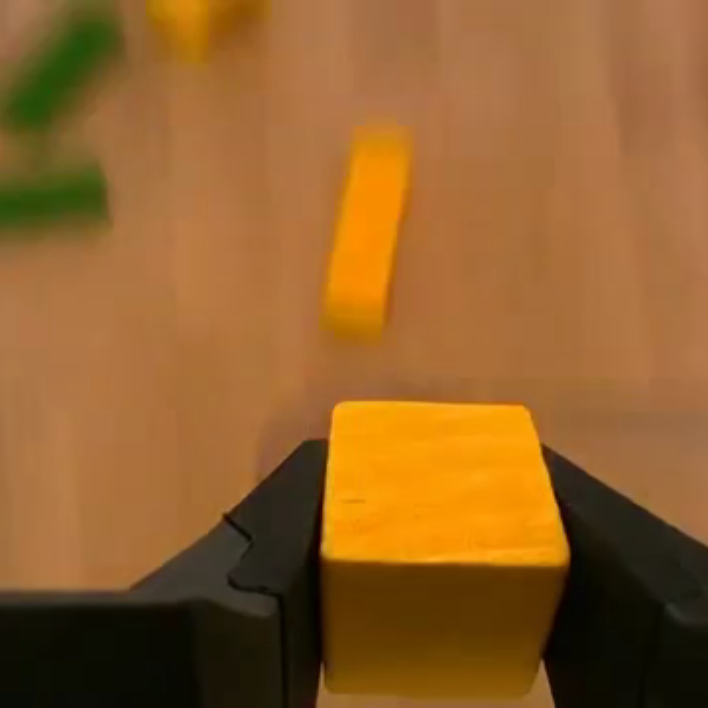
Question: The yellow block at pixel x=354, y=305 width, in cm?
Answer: Approximately 3.1 centimetres

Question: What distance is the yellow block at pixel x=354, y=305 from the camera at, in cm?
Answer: Approximately 32.6 centimetres

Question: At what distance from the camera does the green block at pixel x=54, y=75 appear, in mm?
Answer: Approximately 339 millimetres

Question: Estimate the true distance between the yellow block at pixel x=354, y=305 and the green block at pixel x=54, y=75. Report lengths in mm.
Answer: Approximately 205 millimetres

